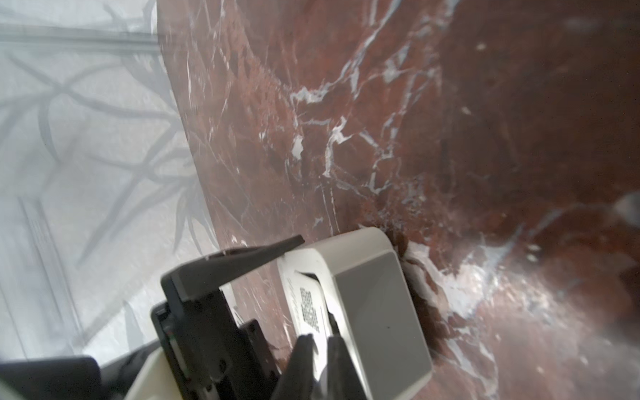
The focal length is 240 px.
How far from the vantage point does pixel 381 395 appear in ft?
0.35

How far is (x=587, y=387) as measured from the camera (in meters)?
0.08

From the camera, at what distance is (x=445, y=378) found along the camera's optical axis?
0.13 metres

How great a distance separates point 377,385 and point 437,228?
2.76 inches

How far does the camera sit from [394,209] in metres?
0.13

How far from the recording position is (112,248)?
59.8 centimetres

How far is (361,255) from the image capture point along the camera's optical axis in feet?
0.38

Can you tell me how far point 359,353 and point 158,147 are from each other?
74.0 centimetres

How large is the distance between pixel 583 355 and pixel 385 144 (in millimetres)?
100

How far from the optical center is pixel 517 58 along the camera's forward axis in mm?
74

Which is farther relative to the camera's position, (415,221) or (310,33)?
(310,33)

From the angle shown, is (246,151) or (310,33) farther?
(246,151)

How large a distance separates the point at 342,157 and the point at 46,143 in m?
0.75

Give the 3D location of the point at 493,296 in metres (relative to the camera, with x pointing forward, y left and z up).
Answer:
(0.097, -0.070, -0.036)

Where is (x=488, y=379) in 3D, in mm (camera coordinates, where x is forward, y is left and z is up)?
(107, -76, -75)

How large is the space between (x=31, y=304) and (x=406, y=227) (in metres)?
0.81

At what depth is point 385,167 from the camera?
0.412 ft

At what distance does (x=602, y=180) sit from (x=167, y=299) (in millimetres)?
200

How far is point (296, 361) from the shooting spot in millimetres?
75

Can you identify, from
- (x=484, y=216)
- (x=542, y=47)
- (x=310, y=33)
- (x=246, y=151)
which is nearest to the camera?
(x=542, y=47)

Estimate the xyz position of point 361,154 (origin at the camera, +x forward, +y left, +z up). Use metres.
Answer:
(0.136, -0.023, 0.023)

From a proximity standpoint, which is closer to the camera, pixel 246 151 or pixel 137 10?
pixel 246 151

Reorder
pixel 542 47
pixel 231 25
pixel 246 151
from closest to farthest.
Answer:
pixel 542 47 → pixel 231 25 → pixel 246 151
